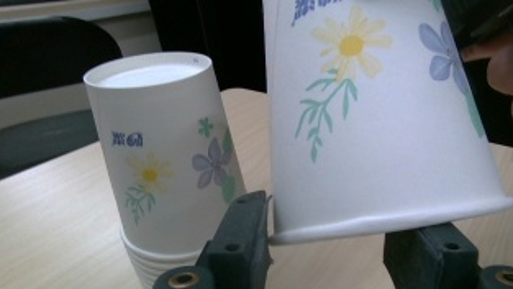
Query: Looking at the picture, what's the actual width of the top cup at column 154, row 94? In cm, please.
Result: 5.7
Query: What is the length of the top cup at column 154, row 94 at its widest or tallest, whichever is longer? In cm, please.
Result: 9.6
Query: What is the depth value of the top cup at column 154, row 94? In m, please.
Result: 0.136
